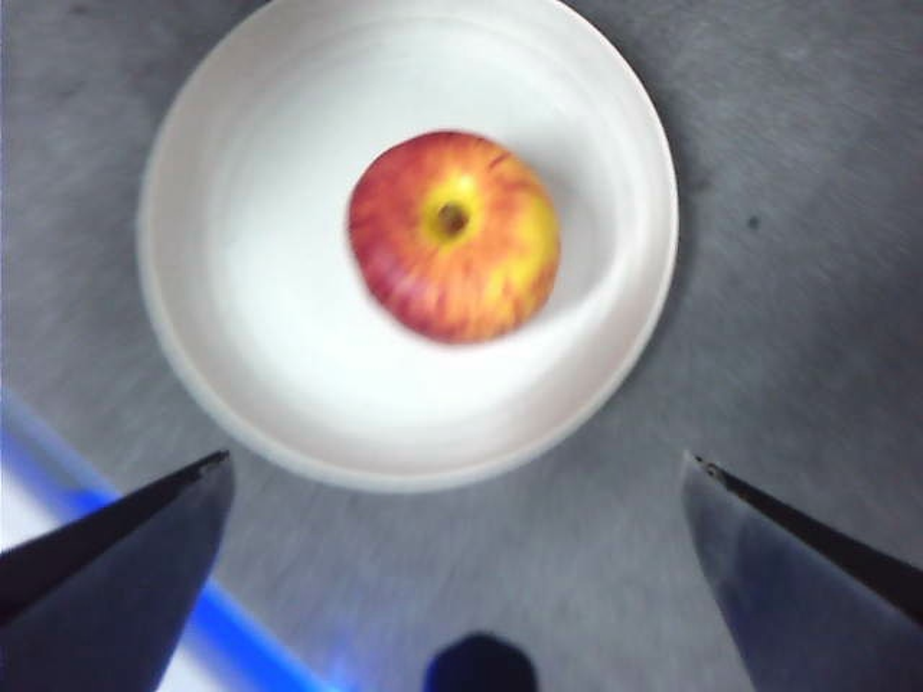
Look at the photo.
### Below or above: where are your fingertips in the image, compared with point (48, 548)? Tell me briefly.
In the image, the fingertips are above point (48, 548).

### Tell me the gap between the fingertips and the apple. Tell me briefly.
roughly 9.1 cm

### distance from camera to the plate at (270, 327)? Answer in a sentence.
It's about 26.6 cm away.

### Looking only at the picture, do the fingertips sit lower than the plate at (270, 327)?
Yes.

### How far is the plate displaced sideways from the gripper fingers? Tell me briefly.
8.3 cm to the left or so.

